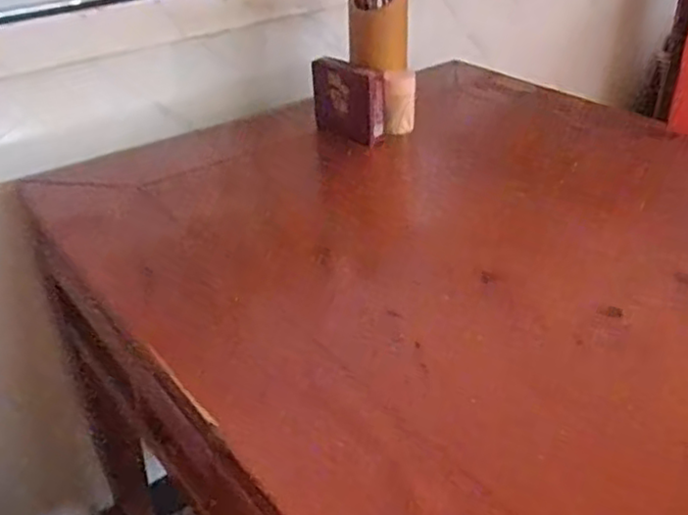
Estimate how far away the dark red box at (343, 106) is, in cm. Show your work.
Edge pixels: (312, 60), (378, 141)
Physical span ≈ 14.5 cm
Apparent span = √((378 − 312)² + (141 − 60)²) = 104 px
Focal length ≈ 690 px
Distance from the camera = focal length × physical span ÷ apparent span = 690 × 14.5 ÷ 104 = 96.2 cm
